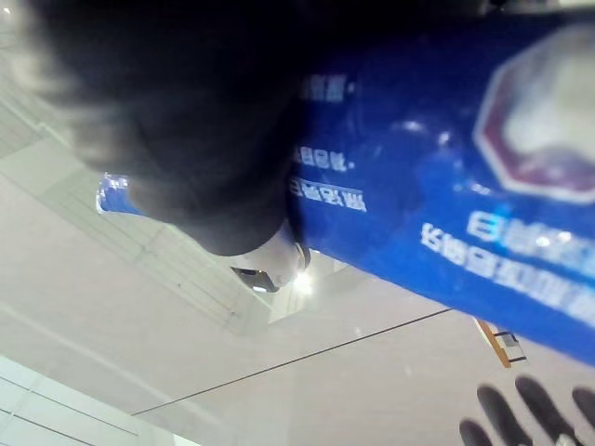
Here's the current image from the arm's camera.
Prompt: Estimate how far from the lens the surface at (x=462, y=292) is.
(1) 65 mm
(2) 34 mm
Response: 1

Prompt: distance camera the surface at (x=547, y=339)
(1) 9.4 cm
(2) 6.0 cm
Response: 2

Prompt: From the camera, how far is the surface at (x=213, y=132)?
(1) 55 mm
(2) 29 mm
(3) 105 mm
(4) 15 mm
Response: 1

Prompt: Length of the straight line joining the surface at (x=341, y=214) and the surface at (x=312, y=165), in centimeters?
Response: 1.5 cm

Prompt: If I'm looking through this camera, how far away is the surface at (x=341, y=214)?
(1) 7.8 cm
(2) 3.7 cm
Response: 1

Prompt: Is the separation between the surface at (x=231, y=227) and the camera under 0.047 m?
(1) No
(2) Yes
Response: 1

